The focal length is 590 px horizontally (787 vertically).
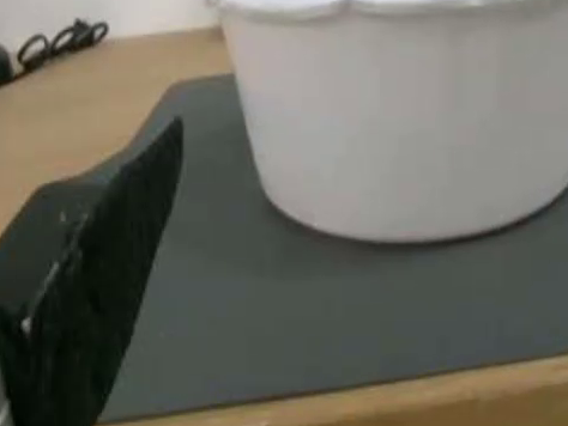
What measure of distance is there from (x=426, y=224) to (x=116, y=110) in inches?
13.99

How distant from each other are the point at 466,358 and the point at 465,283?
4.0 centimetres

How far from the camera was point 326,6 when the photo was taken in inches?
9.08

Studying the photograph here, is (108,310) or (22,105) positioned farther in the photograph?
(22,105)

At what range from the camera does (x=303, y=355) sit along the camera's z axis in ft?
0.778

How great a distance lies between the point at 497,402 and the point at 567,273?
6.6cm

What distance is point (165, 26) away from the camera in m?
0.829

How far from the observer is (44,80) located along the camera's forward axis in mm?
668

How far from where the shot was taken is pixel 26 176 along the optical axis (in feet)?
1.431

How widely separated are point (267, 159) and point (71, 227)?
20.9 centimetres

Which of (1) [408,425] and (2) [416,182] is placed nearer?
(1) [408,425]

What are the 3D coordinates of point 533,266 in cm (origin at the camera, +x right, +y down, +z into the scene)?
(11.4, 1.9, 25.6)

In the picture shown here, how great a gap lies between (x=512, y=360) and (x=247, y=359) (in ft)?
0.341

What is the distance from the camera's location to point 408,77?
23.9 cm

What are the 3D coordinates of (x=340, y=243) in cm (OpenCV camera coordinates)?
(3.0, 1.1, 29.6)

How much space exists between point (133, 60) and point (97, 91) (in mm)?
105

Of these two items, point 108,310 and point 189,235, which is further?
point 189,235

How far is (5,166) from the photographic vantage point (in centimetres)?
46.1

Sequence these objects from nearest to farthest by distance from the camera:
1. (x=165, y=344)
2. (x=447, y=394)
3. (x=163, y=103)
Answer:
(x=447, y=394) < (x=165, y=344) < (x=163, y=103)

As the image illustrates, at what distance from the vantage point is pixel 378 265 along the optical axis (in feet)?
0.906

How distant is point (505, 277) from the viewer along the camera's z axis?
9.98 inches

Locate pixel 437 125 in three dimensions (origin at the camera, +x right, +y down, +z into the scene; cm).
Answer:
(6.8, -2.9, 24.7)

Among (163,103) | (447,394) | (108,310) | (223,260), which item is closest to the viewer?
(108,310)
